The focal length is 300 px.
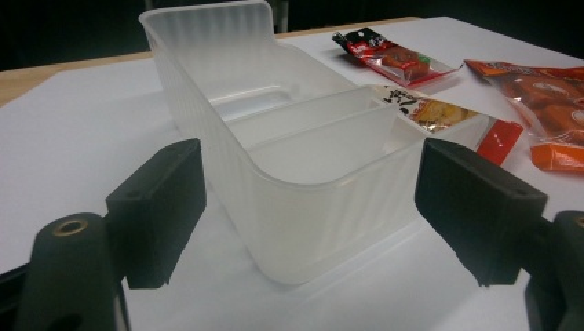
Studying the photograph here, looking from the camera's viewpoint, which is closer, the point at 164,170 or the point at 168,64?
the point at 164,170

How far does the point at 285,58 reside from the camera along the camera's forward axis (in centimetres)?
31.4

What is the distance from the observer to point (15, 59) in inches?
46.04

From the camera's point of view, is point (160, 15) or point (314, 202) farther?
point (160, 15)

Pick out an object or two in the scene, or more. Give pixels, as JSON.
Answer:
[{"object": "clear plastic tray", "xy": [289, 171]}]

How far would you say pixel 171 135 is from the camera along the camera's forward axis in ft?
0.889

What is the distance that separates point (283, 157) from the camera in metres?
0.186

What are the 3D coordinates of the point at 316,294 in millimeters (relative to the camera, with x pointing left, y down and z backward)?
(-13, 72, -167)

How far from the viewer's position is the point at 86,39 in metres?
1.749

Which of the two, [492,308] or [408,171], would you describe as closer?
[408,171]

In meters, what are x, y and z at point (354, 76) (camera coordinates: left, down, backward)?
(-0.082, -0.116, -0.390)

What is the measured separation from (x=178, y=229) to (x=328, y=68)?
0.724 ft

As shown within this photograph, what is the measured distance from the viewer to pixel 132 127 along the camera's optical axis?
0.277 metres

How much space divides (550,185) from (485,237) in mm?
240

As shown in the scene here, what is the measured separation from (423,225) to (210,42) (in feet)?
0.789

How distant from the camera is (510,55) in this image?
1.581 feet

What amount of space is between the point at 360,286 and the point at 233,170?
0.102 meters

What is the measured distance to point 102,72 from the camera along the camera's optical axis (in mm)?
358
